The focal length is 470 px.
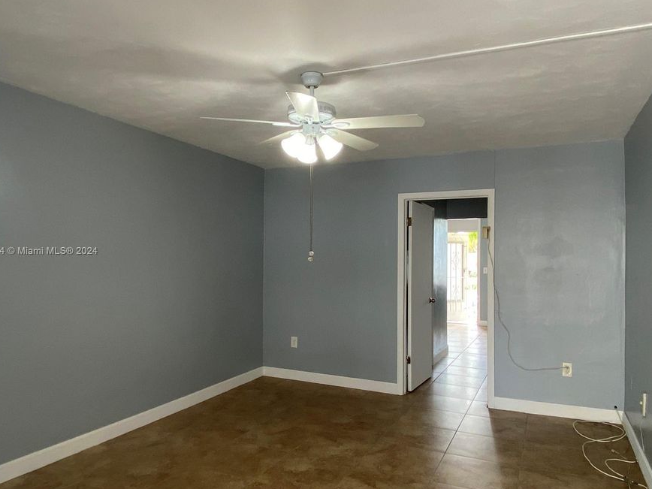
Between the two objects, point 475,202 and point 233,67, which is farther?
point 475,202

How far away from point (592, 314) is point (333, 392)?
2516 mm

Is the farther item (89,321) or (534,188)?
(534,188)

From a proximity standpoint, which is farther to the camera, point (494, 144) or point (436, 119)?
point (494, 144)

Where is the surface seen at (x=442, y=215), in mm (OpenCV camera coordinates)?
(1640, -400, 6681)

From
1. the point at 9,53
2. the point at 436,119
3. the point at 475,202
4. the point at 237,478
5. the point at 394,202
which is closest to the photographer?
the point at 9,53

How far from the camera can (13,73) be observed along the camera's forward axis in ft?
8.71

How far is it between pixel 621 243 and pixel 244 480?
11.6ft

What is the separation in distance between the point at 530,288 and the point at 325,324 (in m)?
2.11

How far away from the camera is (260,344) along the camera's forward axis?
5406 millimetres

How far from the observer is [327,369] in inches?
203

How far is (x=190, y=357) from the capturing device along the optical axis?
4309 mm

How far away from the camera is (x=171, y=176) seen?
410 cm

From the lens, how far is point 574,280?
4186 millimetres

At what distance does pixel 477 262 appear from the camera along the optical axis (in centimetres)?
1050

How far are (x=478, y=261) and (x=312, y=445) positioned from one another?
24.6ft

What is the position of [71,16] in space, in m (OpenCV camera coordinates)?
(-1.09, -0.98, 2.01)

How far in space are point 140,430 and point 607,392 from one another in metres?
3.90

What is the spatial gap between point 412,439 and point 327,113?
8.38ft

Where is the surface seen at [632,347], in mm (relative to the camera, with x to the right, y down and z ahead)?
(2335, 785, 3638)

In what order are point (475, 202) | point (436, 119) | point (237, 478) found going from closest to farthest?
point (237, 478)
point (436, 119)
point (475, 202)

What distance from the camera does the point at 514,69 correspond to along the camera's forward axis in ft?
8.43

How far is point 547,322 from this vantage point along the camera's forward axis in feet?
14.0
